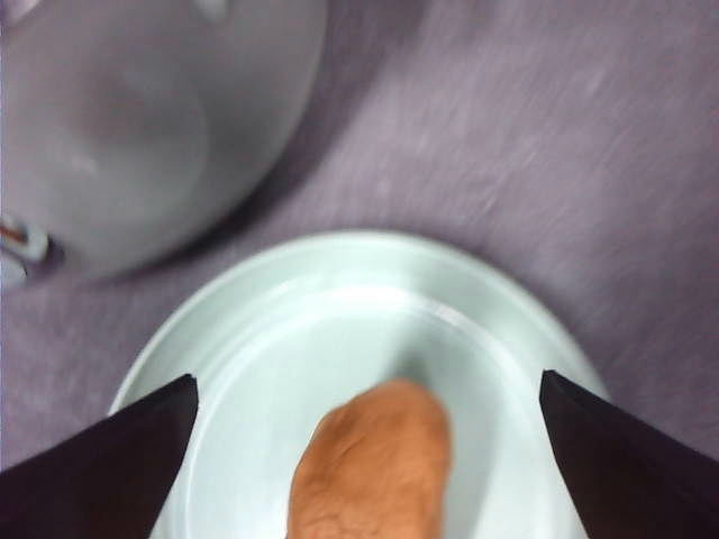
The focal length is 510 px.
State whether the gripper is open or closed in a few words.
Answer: It is open.
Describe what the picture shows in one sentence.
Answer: A lumpy orange-brown object sits on a pale green plate between two dark gripper fingers, with a rounded grey object nearby on a dark purplish-grey surface.
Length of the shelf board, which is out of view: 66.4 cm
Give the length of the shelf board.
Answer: The shelf board is 66.4 cm long.
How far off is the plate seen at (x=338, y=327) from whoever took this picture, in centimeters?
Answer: Approximately 22.1 centimeters.
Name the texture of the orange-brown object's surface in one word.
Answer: Bumpy
